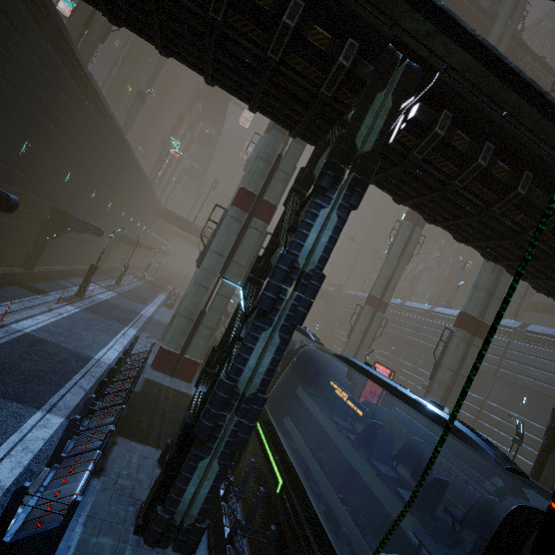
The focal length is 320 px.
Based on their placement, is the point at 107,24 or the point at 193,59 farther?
the point at 107,24

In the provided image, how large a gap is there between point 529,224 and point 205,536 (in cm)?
1124

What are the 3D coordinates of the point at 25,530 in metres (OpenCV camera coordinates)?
(-4.23, 4.24, 5.26)

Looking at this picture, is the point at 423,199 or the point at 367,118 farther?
the point at 423,199

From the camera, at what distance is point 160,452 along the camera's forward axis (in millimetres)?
9650

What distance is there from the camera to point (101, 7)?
7383 millimetres

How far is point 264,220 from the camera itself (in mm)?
16654

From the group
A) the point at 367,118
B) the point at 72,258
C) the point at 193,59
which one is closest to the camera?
the point at 367,118

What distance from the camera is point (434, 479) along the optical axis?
545 cm

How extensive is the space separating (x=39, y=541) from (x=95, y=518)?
162 centimetres

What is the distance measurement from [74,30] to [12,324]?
22.7 m

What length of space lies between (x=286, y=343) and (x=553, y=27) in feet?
321

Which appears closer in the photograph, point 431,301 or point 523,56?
point 523,56

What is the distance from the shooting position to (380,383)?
833 cm

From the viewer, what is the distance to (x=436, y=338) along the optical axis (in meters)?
37.9

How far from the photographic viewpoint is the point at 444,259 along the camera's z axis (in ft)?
210

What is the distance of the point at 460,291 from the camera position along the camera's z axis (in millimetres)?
65047

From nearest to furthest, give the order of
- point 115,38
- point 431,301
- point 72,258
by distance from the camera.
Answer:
point 72,258 < point 115,38 < point 431,301

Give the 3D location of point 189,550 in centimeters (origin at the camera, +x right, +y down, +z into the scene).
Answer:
(-187, 576, 669)

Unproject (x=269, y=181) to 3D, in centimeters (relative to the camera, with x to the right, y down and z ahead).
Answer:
(-46, -499, 1652)

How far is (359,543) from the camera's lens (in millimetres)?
5681

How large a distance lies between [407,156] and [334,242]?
9.65 feet

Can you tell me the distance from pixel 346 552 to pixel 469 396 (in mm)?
30501
